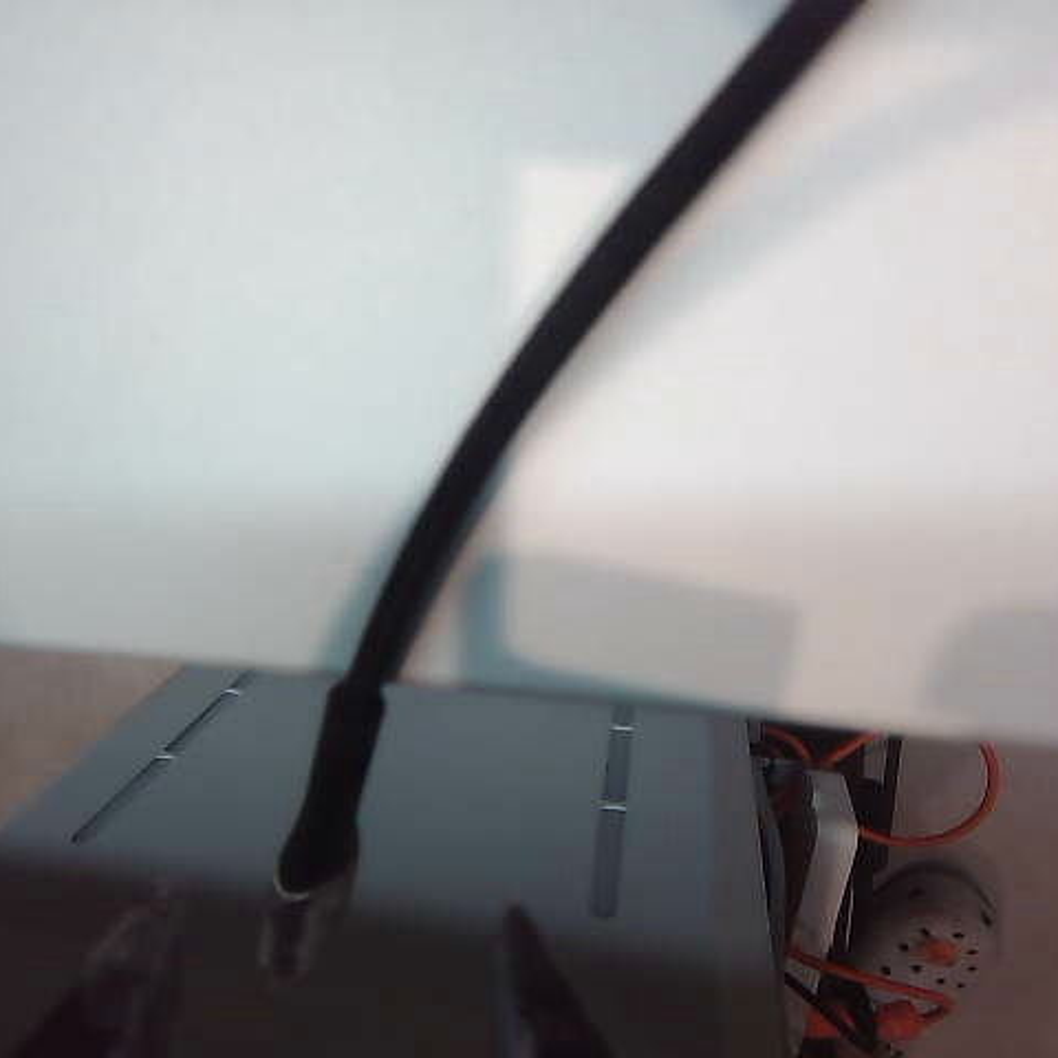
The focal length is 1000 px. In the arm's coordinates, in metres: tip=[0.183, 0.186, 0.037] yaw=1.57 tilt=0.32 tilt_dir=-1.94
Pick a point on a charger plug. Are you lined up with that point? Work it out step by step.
Charger plug: pixel (296, 900)
Spot straight below the gripper: (365, 856)
Gap right in the image: about -0.008 m
Gap up in the image: about -0.007 m
Image right, in the arm's axes = (cos(yaw), sin(yaw)) = (cos(1.57), sin(1.57)) = (0.001, 1.000)
Image up, in the arm's axes = (-sin(yaw), cos(yaw)) = (-1.000, 0.001)
Move = gap right * image right + gap up * image up = -0.008 * (0.001, 1.000) + (-0.007) * (-1.000, 0.001) = (0.007, -0.008) m
Goal = tip + move = (0.183, 0.186) + (0.007, -0.008) = (0.190, 0.178) m
Length of the move = sqrt(0.007^2 + (-0.008)^2) = 0.011 m
Lined up (within 0.02 m)? 0.011 < 0.02, so yes
